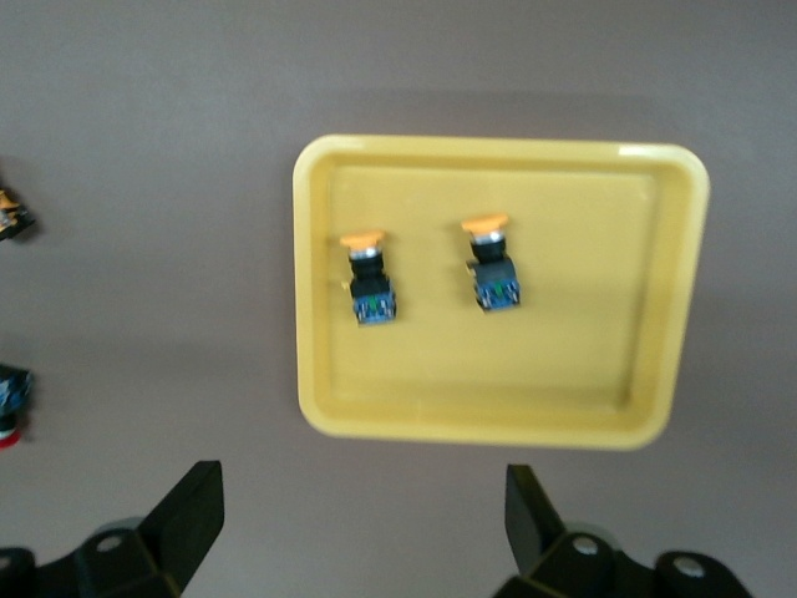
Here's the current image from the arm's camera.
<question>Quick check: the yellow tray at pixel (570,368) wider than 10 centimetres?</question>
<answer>yes</answer>
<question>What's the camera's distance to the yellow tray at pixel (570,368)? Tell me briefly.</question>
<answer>Roughly 45.4 centimetres.</answer>
